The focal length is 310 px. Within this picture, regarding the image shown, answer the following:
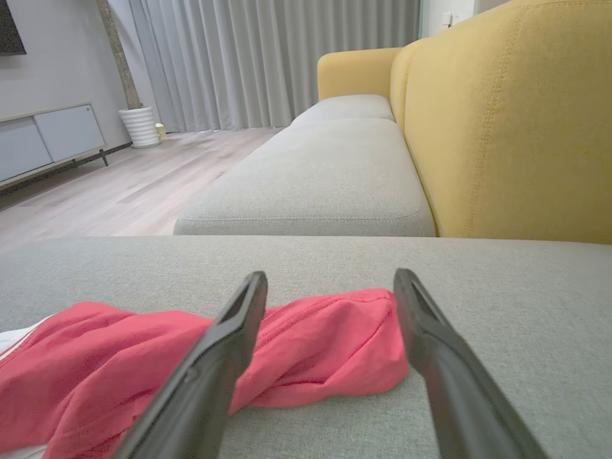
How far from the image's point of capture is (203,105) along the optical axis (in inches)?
156.54

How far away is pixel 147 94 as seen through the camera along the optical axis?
3.850 meters

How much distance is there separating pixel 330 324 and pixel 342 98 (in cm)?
250.9

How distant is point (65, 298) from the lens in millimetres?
372

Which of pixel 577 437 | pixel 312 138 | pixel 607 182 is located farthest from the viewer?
pixel 312 138

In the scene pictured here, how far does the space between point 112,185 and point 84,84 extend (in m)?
1.416

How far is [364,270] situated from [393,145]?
771 millimetres

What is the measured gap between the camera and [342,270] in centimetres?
36.4

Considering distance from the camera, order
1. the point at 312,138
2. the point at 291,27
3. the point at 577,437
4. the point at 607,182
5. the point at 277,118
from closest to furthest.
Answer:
1. the point at 577,437
2. the point at 607,182
3. the point at 312,138
4. the point at 291,27
5. the point at 277,118

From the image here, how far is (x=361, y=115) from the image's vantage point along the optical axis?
66.76 inches

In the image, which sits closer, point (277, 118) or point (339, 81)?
point (339, 81)

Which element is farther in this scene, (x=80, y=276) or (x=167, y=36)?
(x=167, y=36)

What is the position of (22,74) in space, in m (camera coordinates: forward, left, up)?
(2.487, 2.143, 1.175)

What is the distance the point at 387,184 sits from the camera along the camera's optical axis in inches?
27.38

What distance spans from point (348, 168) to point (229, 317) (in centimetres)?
72.0

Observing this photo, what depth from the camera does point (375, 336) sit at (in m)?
0.224

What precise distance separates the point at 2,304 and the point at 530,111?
0.730m

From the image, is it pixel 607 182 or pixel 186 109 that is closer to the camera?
pixel 607 182

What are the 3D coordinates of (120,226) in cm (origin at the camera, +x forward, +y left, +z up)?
(157.9, 90.4, 1.1)

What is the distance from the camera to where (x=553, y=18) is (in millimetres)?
392

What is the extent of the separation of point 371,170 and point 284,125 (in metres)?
3.300

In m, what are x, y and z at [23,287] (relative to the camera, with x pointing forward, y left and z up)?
(0.413, 0.368, -0.075)

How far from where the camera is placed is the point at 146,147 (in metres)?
3.436
